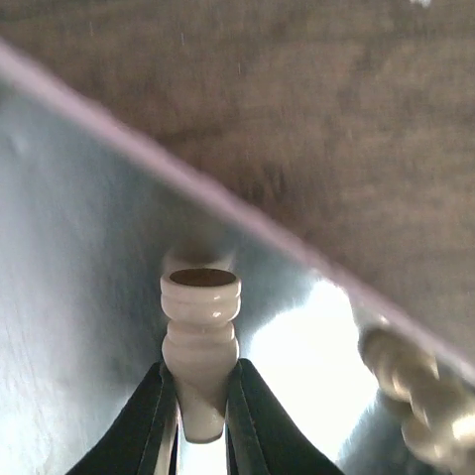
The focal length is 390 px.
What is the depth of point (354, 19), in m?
0.090
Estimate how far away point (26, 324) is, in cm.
9.7
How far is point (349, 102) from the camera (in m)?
0.093
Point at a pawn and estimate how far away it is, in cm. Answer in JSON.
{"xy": [199, 297], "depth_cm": 7.8}
